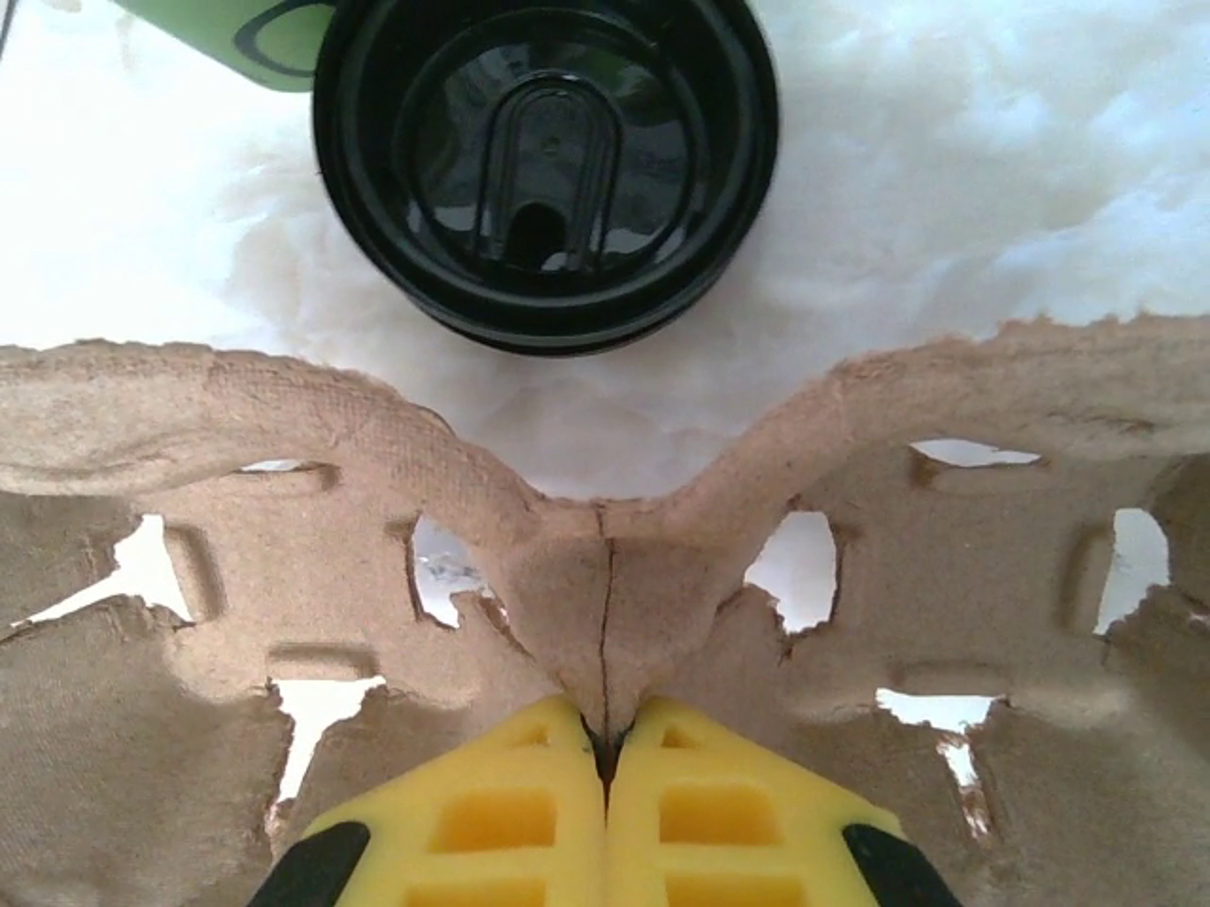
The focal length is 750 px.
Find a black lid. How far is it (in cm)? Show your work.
Pixel: (549, 165)
Edge pixels: (326, 177), (770, 177)
Span in pixels = 770 - 326 = 444 px
Physical span ≈ 8.5 cm
Depth = focal length × physical span / span in pixels = 750 × 8.5 / 444 = 14.4 cm
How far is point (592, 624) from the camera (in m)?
0.085
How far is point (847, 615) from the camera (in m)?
0.104
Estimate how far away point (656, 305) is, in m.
0.141
